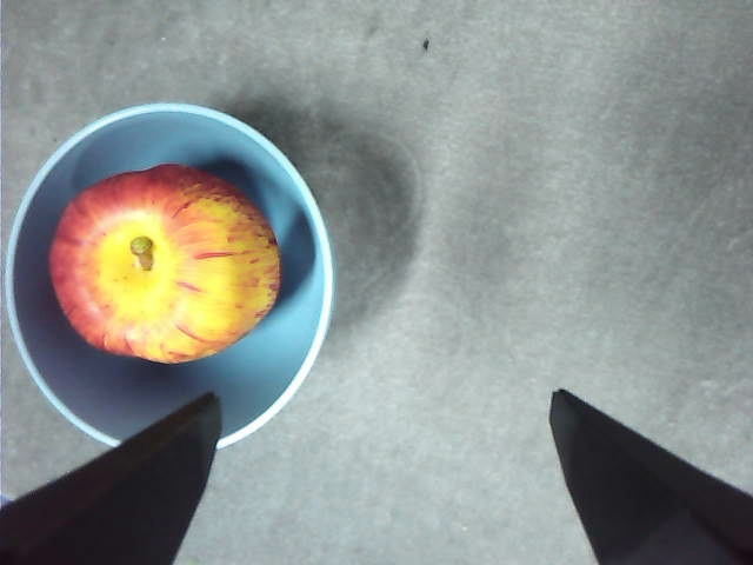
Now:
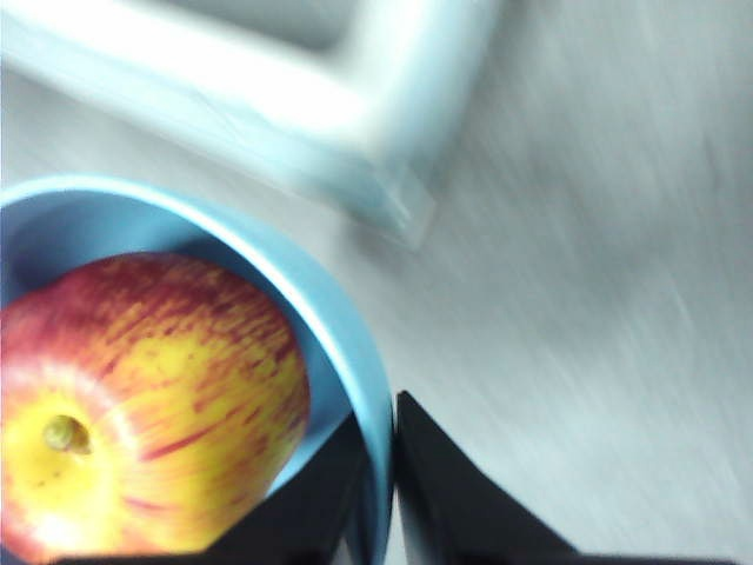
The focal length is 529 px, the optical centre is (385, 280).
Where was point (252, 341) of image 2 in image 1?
moved
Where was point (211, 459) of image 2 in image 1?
moved
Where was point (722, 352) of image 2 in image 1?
[446, 200]
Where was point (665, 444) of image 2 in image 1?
[412, 285]
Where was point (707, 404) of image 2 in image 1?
[440, 245]
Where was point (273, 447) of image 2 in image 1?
moved
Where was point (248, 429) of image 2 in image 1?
moved
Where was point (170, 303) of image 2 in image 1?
moved
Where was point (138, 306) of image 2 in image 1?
moved
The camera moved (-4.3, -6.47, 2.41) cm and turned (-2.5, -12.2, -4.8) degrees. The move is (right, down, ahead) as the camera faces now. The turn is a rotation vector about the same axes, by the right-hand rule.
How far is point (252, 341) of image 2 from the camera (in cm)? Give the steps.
Same point in image 1: it moved, so can't triangulate
Estimated depth: about 10.7 cm
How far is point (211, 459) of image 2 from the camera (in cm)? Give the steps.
Same point in image 1: it moved, so can't triangulate
Estimated depth: about 9.7 cm
